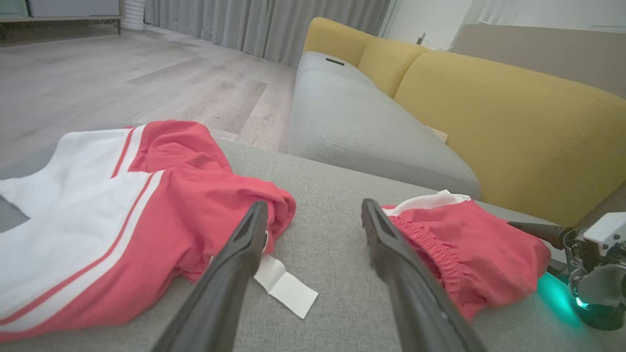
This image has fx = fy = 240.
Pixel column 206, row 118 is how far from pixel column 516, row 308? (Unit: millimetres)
~1368 millimetres
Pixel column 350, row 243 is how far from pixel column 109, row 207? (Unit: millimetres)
~214 millimetres
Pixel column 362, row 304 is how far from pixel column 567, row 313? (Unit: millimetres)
~244 millimetres
